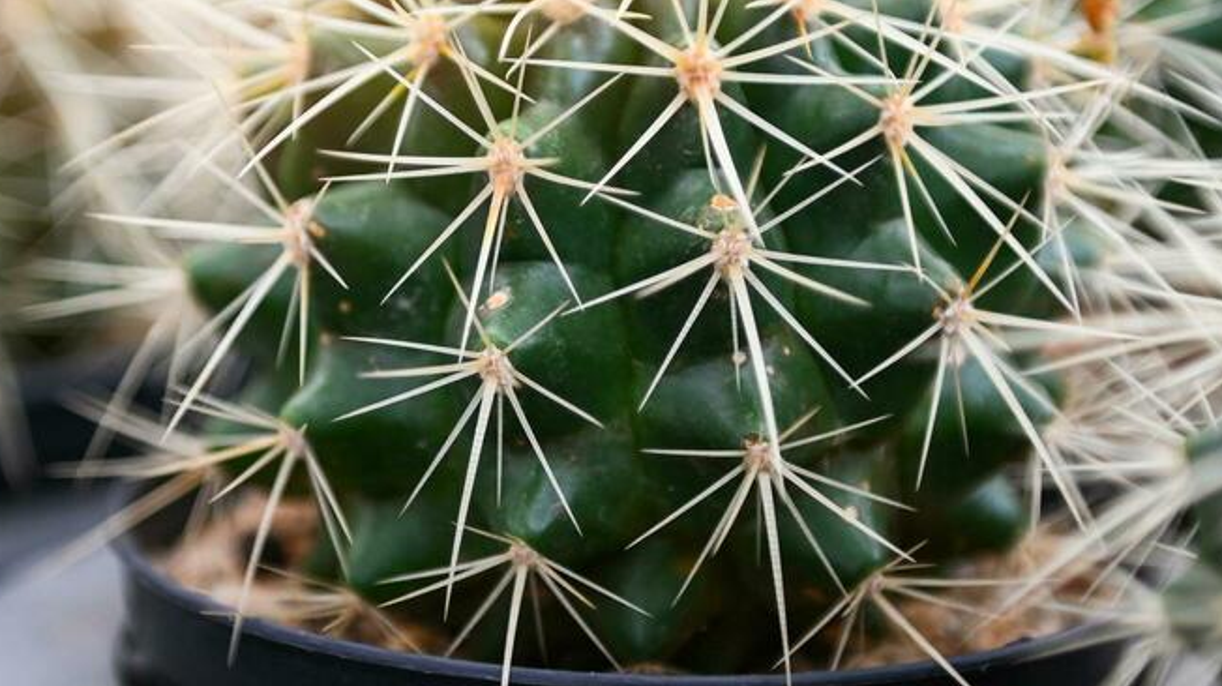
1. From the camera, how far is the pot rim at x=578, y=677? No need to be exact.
354 millimeters
